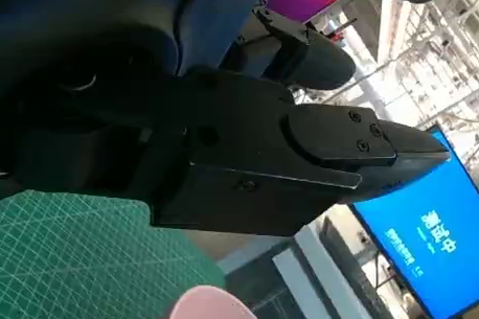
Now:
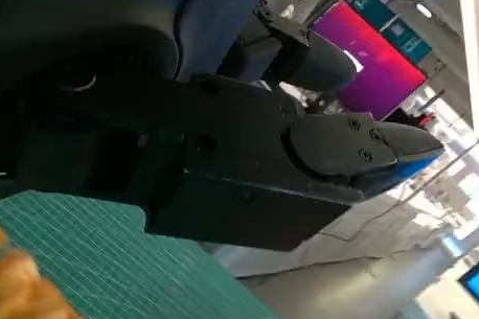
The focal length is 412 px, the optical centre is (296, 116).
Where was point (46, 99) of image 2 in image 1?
on the gripper
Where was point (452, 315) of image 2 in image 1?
[326, 219]
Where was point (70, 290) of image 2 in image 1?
out of view
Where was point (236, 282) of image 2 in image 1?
hidden
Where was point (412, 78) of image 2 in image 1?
out of view
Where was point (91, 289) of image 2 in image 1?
out of view
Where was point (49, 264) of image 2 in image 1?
out of view
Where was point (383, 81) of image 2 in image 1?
out of view
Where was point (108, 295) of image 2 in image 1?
out of view
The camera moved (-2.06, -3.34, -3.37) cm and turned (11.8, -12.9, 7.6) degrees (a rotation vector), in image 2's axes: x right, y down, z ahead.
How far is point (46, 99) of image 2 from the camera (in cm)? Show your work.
Match in image 1: it moves with the camera, so can't triangulate
Estimated depth ~ 5.8 cm
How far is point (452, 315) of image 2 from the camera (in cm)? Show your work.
Match in image 1: (326, 219)
Lens distortion: small
Without the rotation = (326, 219) rotated by (-11.8, 12.9, -7.6) degrees = (451, 311)
Parallax in y = 311 - 315 = -4 px, too small to triangulate
Estimated depth ~ 114.4 cm
